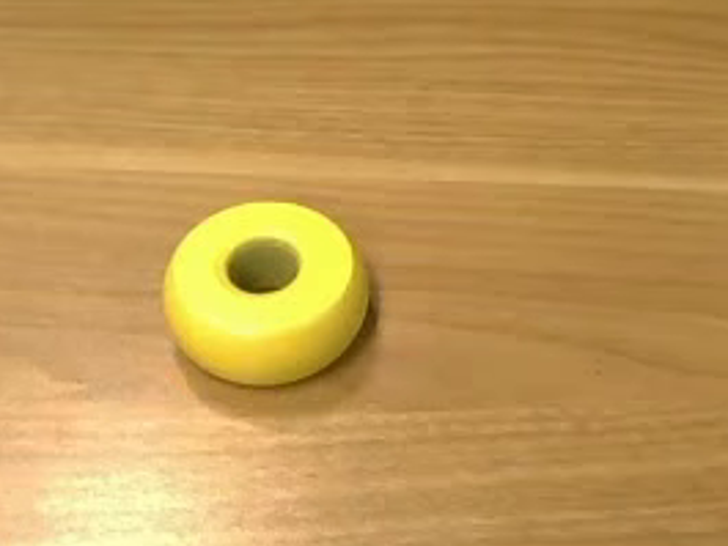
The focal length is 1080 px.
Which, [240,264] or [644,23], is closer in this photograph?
[240,264]

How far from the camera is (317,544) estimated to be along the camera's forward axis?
0.768 ft

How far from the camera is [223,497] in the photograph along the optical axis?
242 millimetres

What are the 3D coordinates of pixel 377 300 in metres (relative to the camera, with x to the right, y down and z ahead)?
(0.004, 0.007, 0.280)

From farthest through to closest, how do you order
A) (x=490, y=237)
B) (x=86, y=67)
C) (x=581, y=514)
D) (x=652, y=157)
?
(x=86, y=67) → (x=652, y=157) → (x=490, y=237) → (x=581, y=514)

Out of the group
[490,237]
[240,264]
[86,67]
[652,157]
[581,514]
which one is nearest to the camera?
[581,514]

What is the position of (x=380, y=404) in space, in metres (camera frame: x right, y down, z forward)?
(0.004, 0.031, 0.258)

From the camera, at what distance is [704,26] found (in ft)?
1.193

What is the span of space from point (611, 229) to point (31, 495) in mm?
161

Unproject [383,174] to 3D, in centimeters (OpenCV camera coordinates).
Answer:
(0.6, -2.9, 31.2)

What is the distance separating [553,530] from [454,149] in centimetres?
12.6

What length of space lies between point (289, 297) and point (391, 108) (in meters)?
0.099

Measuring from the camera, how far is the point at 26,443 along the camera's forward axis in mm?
251

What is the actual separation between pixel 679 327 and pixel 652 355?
13 millimetres

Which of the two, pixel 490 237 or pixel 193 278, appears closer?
pixel 193 278

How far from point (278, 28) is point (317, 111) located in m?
0.044

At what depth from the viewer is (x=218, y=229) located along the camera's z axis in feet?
0.883

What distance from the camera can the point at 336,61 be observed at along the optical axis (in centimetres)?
34.7

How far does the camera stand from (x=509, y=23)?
36.3 cm

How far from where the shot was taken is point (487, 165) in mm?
314

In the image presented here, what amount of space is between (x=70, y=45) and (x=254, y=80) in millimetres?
62

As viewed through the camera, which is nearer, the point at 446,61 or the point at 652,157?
the point at 652,157

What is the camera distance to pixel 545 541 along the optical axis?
0.234 metres
